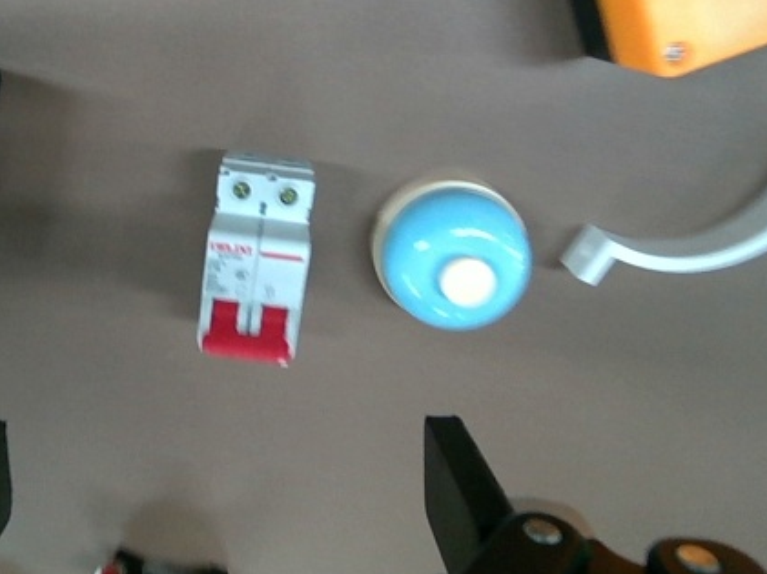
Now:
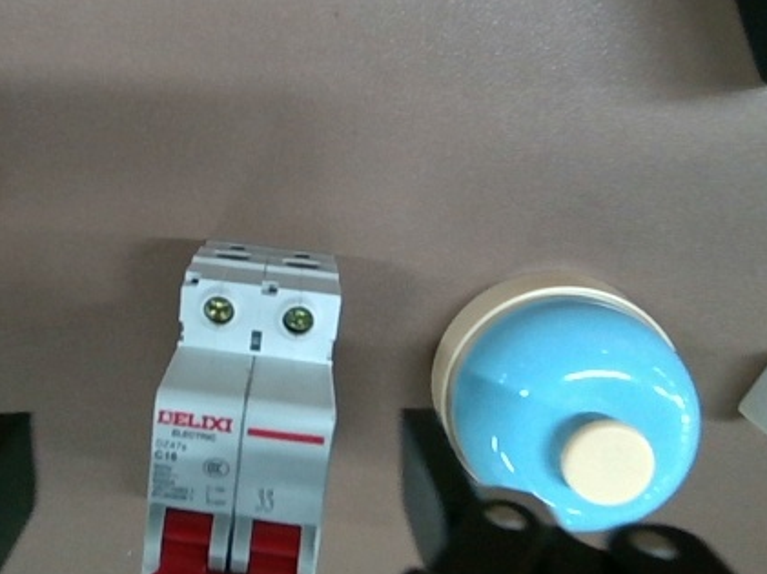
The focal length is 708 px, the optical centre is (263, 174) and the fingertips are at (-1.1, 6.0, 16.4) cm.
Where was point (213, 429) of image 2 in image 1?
[241, 252]
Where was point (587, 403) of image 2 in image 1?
[460, 249]
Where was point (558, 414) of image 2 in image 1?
[442, 255]
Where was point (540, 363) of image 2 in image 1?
[434, 226]
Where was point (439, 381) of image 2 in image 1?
[375, 240]
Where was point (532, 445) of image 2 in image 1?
[426, 273]
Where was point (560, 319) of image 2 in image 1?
[449, 201]
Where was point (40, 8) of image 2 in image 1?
out of view
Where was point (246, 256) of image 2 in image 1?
[255, 159]
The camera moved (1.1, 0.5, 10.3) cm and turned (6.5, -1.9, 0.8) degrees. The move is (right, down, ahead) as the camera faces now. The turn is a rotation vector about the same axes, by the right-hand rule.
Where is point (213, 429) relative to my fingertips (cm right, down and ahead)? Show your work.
In image 1: (241, 252)
Lens distortion: small
Corrected for the turn = (241, 252) rotated by (-6.5, 1.9, -0.8) degrees = (266, 335)
Shift in y = 335 - 429 = -94 px
Pixels from centre = 335 - 174 = 161 px
Depth = (focal length * move down - pixels from centre * move ahead) / shift = (708 * 0.5 - 161 * 10.3) / (-94) = (354 - 1658.3) / (-94) = -1304.3 / (-94) = 13.9 cm
Right of the camera = (x - centre x) * depth / focal length = (213 - 263) * 13.9 / 708 = -1.0 cm
Down from the camera = (y - centre y) * depth / focal length = (429 - 174) * 13.9 / 708 = 5.0 cm
Offset = (right, down, depth) - fingertips = (-1.0, 5.0, 13.9) - (-1.1, 6.0, 16.4) = (0.1, -1.0, -2.5) cm
Would the fingertips close on that exact spot? maybe
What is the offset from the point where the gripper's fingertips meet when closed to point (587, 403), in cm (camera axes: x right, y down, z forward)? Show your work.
In image 1: (460, 249)
Lens distortion: small
Corrected for the turn = (460, 249) rotated by (-6.5, 1.9, -0.8) degrees = (491, 330)
Shift in x = 491 - 587 = -96 px
Pixels from centre = 491 - 263 = 228 px
Depth = (focal length * move right - pixels from centre * move ahead) / shift = (708 * 1.1 - 228 * 10.3) / (-96) = (778.8 - 2348.4) / (-96) = -1569.6 / (-96) = 16.3 cm
Right of the camera = (x - centre x) * depth / focal length = (587 - 263) * 16.3 / 708 = 7.5 cm
Down from the camera = (y - centre y) * depth / focal length = (403 - 174) * 16.3 / 708 = 5.3 cm
Offset = (right, down, depth) - fingertips = (7.5, 5.3, 16.3) - (-1.1, 6.0, 16.4) = (8.6, -0.7, -0.1) cm
Would the fingertips close on that exact spot? no
